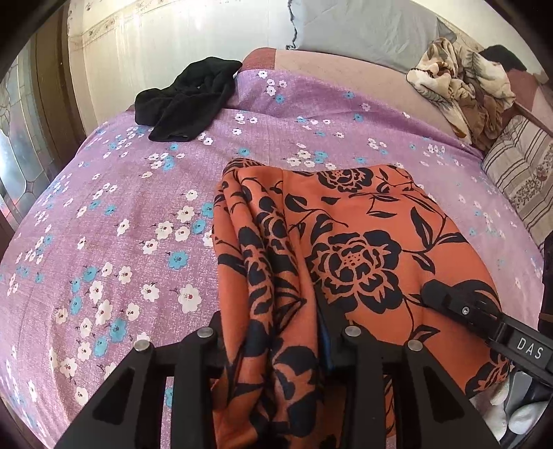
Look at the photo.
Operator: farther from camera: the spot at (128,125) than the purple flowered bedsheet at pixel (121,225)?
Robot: yes
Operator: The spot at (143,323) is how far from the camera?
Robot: Looks like 14.7 cm.
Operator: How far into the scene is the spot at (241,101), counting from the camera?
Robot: The camera is 46.1 cm from the spot at (241,101).
